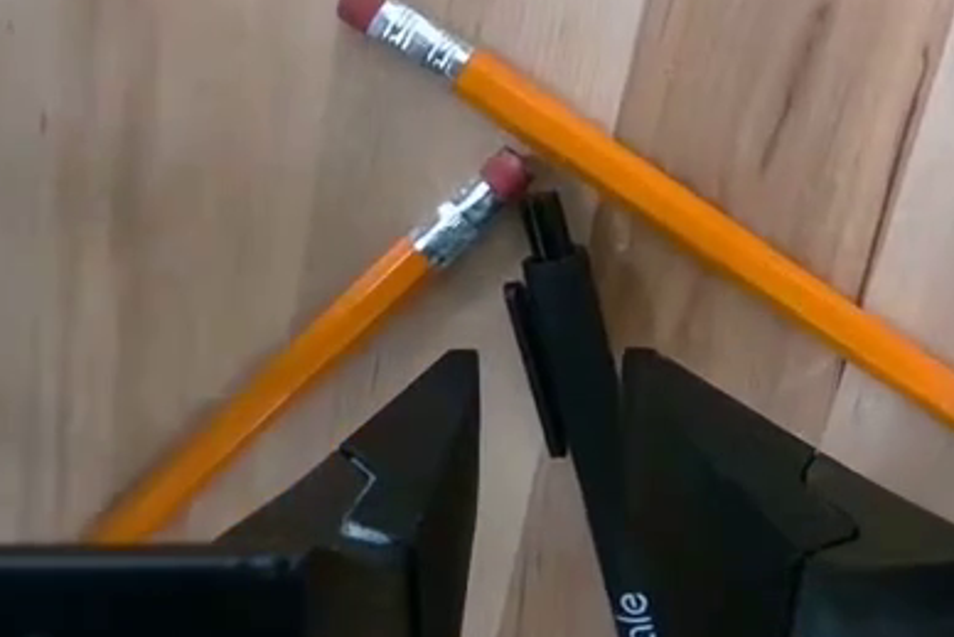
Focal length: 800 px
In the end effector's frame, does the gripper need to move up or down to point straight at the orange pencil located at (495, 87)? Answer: up
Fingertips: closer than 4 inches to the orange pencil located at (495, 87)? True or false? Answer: true
